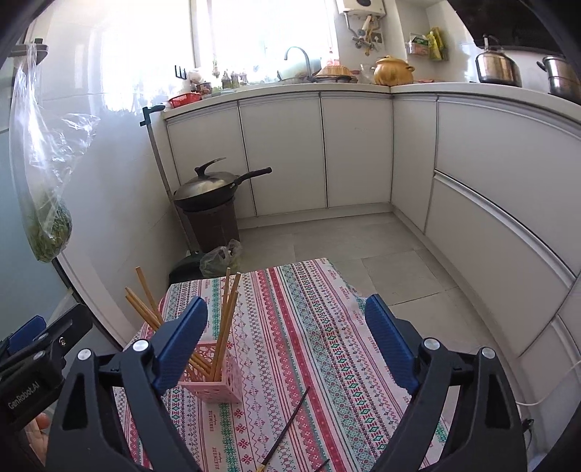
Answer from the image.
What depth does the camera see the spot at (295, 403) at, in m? About 0.289 m.
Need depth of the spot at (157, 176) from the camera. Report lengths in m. Somewhere near 0.875 m.
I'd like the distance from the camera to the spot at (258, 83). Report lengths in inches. 52.5 in.
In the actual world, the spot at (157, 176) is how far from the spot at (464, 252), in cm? It's about 132.9 cm.
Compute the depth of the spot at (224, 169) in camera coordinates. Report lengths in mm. Approximately 1099 mm.
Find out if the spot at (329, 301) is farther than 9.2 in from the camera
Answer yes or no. Yes.
